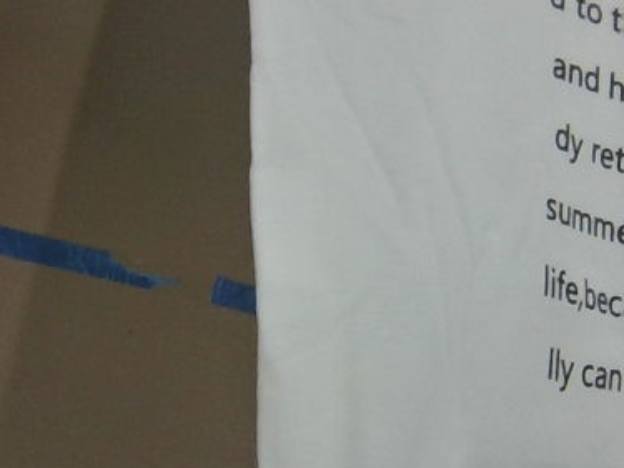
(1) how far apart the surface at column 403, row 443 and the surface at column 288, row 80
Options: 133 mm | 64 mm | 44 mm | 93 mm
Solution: 93 mm
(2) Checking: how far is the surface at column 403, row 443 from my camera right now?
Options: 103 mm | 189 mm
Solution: 189 mm
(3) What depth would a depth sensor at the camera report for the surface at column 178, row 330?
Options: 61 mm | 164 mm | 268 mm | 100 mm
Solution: 268 mm
